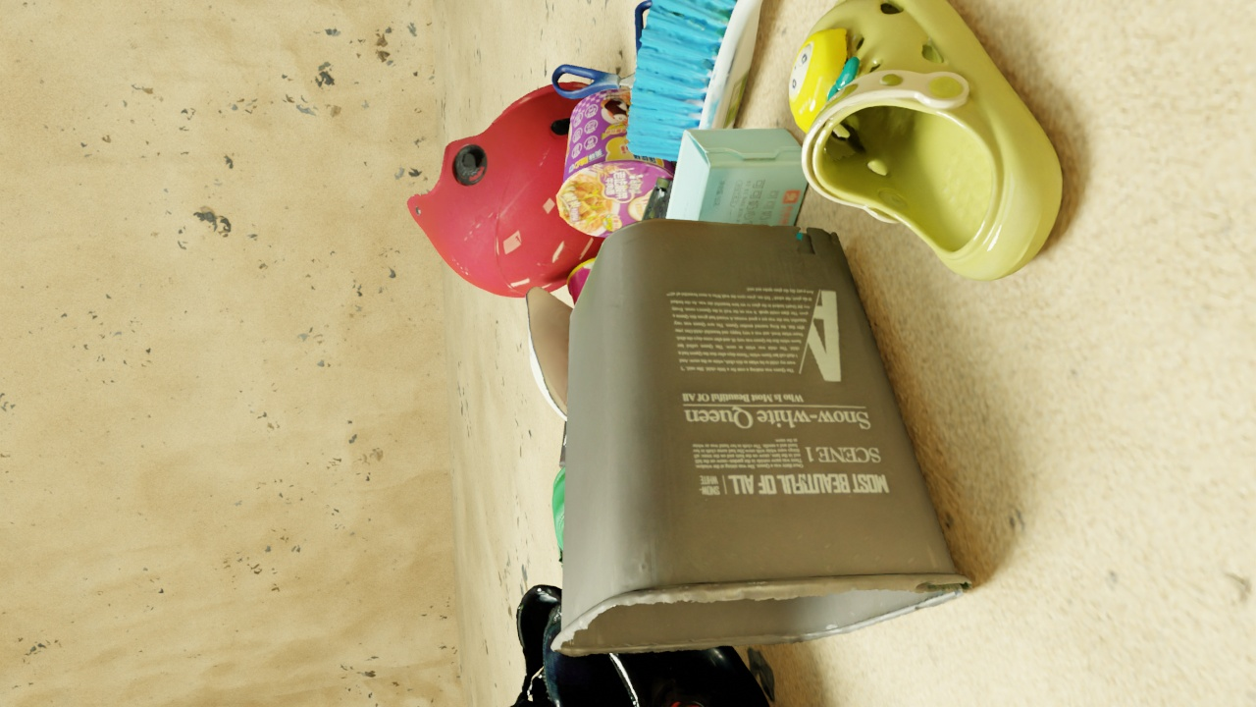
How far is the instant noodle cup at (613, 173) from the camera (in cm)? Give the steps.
Edges: (606, 90), (606, 237)
Real span ≈ 13.3 cm
Apparent span = 237 - 90 = 147 px
Focal length ≈ 900 px
Depth = focal length × real span / apparent span = 900 × 13.3 / 147 = 81.4 cm
